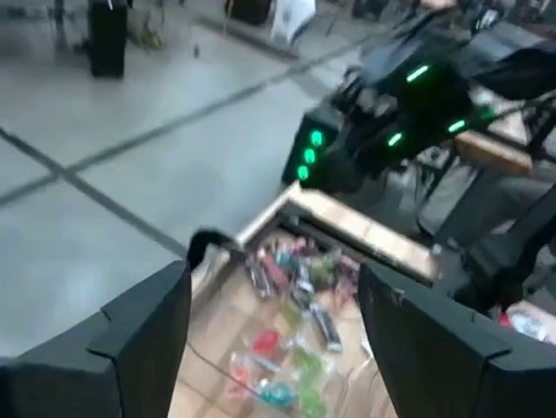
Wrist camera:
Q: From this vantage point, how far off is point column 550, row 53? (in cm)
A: That's 39.0 cm.
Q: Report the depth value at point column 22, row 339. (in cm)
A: Its depth is about 129.3 cm.
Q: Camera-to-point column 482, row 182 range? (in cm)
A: About 159.2 cm.
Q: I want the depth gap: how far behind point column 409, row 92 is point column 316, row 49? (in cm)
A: 512.0 cm more distance.
